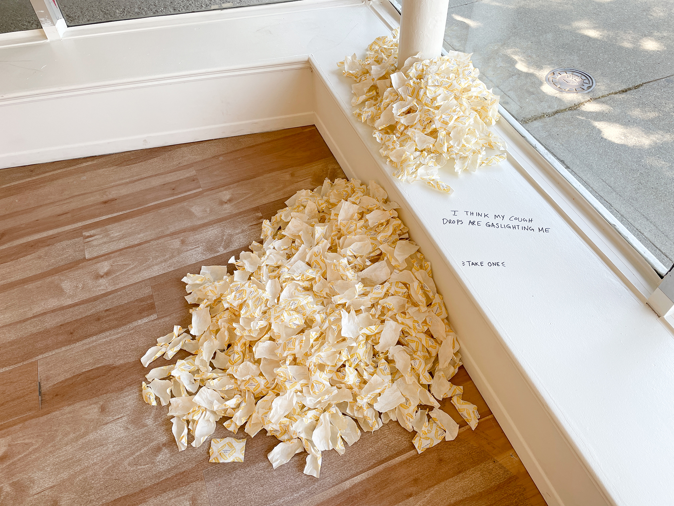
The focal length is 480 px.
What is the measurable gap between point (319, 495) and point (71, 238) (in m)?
1.25

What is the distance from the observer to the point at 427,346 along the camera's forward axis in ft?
4.30

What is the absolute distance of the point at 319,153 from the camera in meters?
1.99

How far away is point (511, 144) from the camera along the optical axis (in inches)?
58.6

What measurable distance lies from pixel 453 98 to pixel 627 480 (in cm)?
107

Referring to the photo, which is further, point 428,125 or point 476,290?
point 428,125

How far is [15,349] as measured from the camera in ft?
4.73

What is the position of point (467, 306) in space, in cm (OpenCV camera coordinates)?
(33, 13, 122)

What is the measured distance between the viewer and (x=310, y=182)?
1872 millimetres

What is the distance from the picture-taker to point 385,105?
5.14 ft

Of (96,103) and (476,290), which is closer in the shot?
(476,290)

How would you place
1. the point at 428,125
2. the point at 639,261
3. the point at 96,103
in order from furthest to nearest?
the point at 96,103, the point at 428,125, the point at 639,261

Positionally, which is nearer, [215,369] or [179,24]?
[215,369]

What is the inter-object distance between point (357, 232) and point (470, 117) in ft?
1.58

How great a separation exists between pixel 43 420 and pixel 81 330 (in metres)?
0.28

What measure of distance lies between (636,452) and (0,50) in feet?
8.30

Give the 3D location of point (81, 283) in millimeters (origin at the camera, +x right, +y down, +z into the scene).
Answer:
(-845, 101, 1593)

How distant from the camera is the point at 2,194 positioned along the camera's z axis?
6.20 ft

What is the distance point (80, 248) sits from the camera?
1.69m

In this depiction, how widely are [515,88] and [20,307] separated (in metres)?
1.76

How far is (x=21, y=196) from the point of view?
188 centimetres

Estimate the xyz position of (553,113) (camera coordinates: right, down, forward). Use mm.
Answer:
(653, -420, 1451)

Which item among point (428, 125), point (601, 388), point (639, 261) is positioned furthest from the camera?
point (428, 125)
